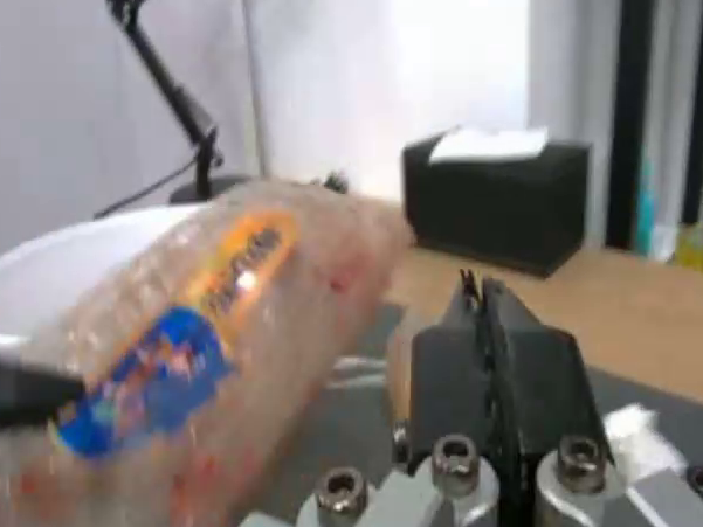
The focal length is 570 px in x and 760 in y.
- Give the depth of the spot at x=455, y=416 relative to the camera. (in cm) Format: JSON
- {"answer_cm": 10.3}
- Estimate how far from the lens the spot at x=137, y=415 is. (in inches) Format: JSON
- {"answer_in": 8.7}
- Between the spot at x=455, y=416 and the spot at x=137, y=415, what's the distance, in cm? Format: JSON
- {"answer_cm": 15.5}
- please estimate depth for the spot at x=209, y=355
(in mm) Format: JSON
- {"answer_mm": 236}
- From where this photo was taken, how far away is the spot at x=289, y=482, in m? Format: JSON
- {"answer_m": 0.374}
